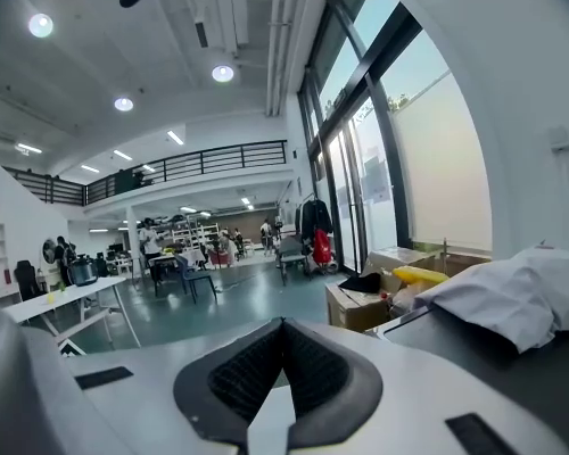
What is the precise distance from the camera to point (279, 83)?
148.51 inches

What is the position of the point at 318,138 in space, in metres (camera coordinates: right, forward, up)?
(0.654, 3.156, 1.754)

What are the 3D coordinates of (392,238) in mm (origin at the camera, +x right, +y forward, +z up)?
(1145, 1660, -106)

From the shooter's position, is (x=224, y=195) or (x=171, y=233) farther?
(x=224, y=195)

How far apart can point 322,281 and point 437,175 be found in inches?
86.41

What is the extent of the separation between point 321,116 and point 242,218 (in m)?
4.698

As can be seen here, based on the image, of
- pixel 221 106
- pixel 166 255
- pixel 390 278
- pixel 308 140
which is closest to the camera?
pixel 390 278

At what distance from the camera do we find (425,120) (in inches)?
40.64

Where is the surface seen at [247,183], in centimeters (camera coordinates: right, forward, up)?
(-106.9, 488.1, 127.7)

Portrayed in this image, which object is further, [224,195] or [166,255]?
[224,195]

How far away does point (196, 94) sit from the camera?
4.463m

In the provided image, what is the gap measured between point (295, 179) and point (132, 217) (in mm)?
5253

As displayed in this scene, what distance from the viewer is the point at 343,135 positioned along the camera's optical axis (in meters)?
2.315

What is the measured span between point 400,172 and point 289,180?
12.639 feet

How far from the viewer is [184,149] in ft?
16.040

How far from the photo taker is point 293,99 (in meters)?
4.072

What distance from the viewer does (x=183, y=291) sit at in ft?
9.817

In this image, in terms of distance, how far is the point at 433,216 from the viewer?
1.144 meters

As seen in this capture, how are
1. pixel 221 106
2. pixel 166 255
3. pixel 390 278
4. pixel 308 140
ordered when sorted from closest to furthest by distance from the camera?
pixel 390 278, pixel 166 255, pixel 308 140, pixel 221 106

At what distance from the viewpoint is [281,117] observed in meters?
5.131

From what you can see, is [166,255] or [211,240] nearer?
[166,255]

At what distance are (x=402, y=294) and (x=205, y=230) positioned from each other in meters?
6.250

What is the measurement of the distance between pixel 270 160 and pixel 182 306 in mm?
4420
